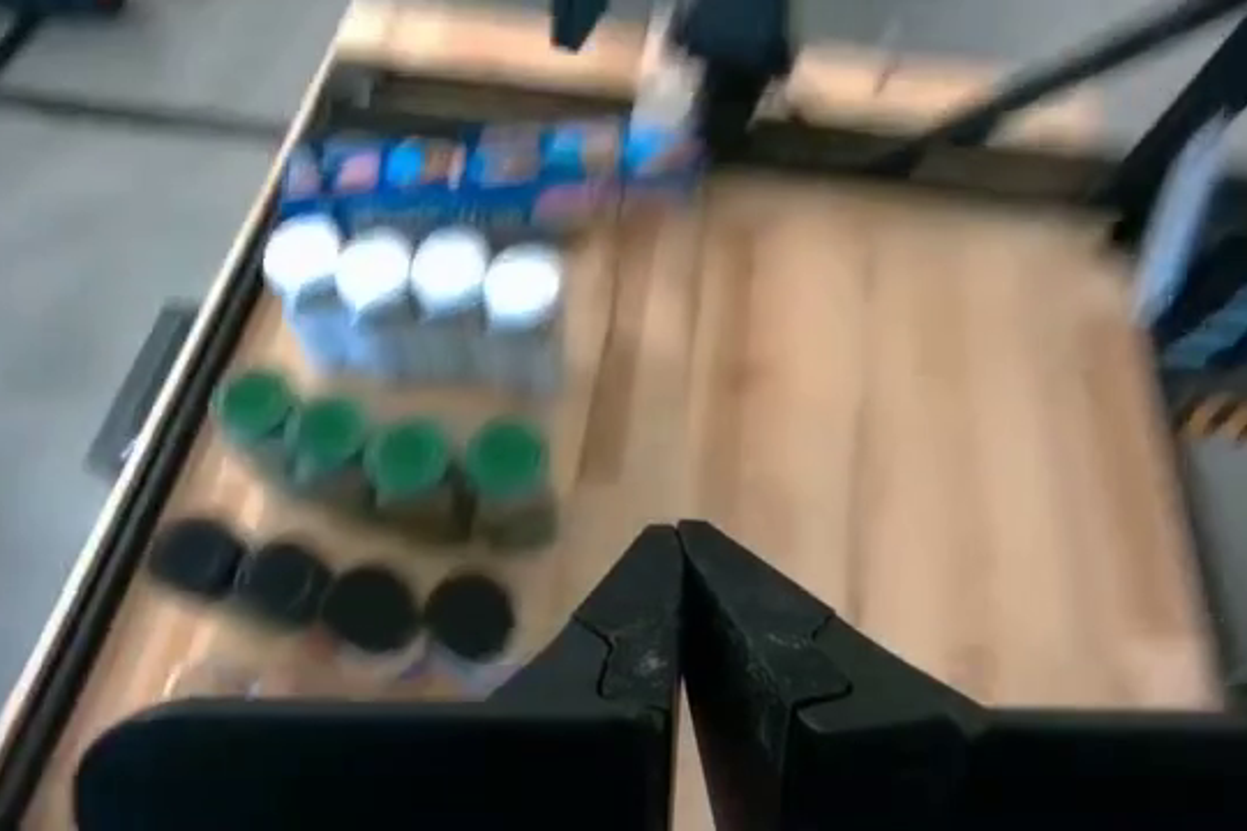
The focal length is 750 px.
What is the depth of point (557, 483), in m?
0.504
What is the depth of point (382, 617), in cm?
34.1
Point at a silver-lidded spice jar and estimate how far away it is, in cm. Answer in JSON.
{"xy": [520, 349], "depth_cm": 47.0}
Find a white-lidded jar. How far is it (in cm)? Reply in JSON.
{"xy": [372, 273], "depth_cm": 44.1}
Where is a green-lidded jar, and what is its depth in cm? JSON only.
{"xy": [506, 462], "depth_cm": 38.6}
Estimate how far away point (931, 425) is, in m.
0.574
